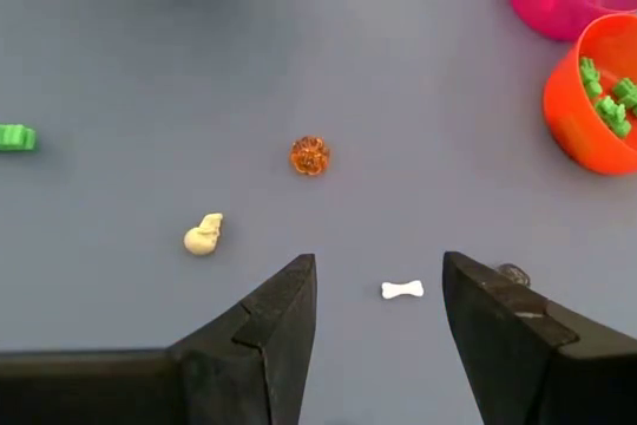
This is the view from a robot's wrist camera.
Dragging the orange bowl at pixel (635, 51) to the left in the image: toward the centre or away from the centre? Toward the centre.
Measured horizontally, which side edge of the photo is a shorter distance from the pink bowl at pixel (559, 18): right or left? Right.
